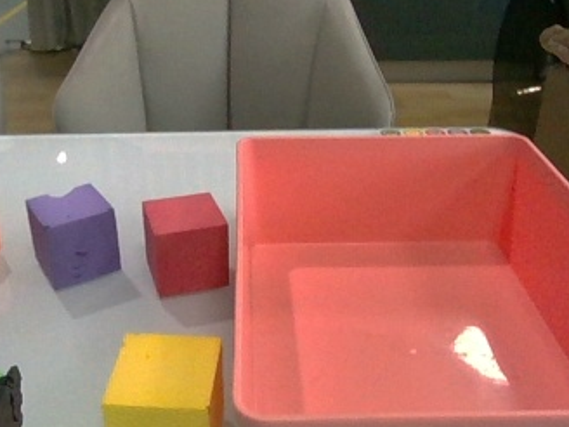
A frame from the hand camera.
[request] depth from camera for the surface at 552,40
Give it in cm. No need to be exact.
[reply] 176 centimeters
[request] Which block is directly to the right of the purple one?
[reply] The red block
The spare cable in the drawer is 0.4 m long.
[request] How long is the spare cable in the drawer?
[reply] 0.4 m
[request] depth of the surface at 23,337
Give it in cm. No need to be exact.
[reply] 51 centimeters
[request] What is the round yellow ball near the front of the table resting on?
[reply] The yellow object is a cube-shaped block, not a ball, and it rests on the white tabletop.
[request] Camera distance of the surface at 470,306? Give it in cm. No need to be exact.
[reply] 56 centimeters
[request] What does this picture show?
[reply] A white table holds purple, red and yellow blocks beside an empty pink bin, with a grey chair behind it.
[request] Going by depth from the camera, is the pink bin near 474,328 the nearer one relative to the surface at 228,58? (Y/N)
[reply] Y
